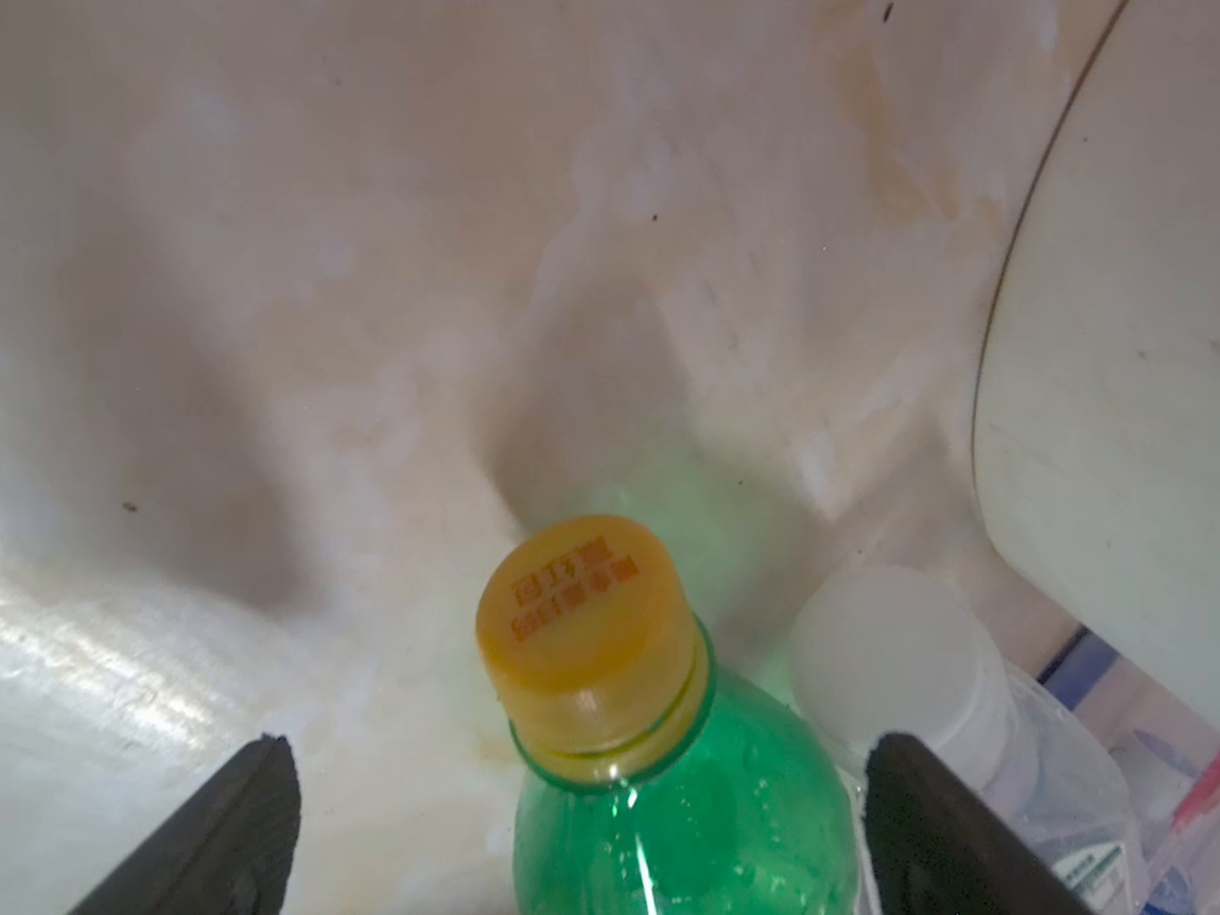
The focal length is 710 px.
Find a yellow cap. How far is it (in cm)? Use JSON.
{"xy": [595, 649], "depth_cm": 9.4}
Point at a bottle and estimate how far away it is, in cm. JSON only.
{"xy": [686, 861], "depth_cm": 10.7}
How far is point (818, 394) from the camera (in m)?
0.146
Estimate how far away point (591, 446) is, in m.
0.123
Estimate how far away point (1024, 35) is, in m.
0.135
